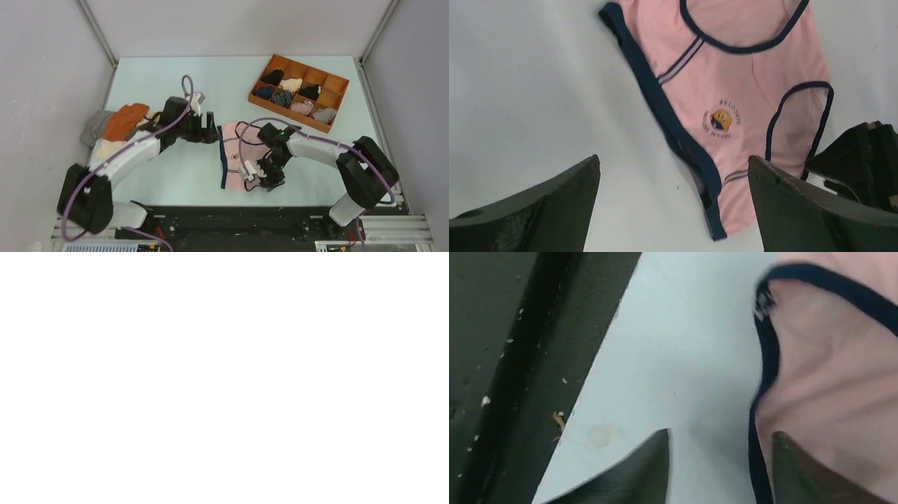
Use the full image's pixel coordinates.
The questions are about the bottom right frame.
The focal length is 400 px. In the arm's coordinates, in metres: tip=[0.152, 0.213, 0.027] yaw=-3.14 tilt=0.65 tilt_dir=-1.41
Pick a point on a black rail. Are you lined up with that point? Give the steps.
Black rail: at (486, 300)
Going straight down, the gripper lands at: (724, 426)
Gap right in the image ~ -0.099 m
Gap up in the image ~ 0.051 m
Image right, in the arm's axes = (cos(yaw), sin(yaw)) = (cos(-3.14), sin(-3.14)) = (-1.000, -0.002)
Image up, in the arm's axes = (-sin(yaw), cos(yaw)) = (0.002, -1.000)
Move = gap right * image right + gap up * image up = -0.099 * (-1.000, -0.002) + 0.051 * (0.002, -1.000) = (0.099, -0.051) m
Target = tip + move = (0.152, 0.213) + (0.099, -0.051) = (0.251, 0.162) m
Length of the move = sqrt(0.099**2 + (-0.051)**2) = 0.111 m
Lined up (within 0.02 m)? 0.111 >= 0.02, so no
